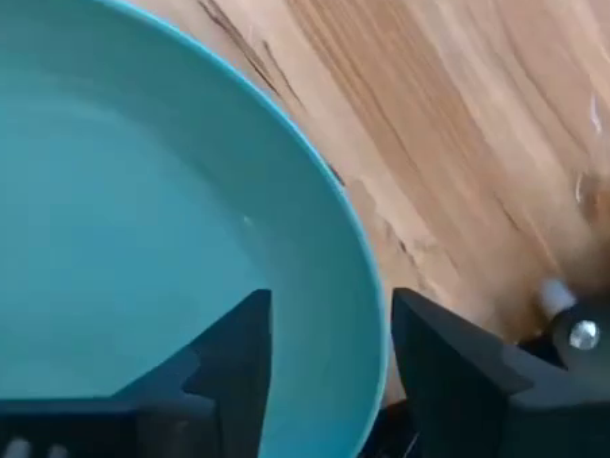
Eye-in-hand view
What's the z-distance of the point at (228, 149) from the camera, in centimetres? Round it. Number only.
17
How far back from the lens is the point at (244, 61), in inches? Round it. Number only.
6
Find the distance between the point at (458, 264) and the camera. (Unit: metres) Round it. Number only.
0.19
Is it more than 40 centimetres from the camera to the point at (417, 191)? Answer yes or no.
No
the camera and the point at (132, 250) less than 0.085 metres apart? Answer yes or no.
No
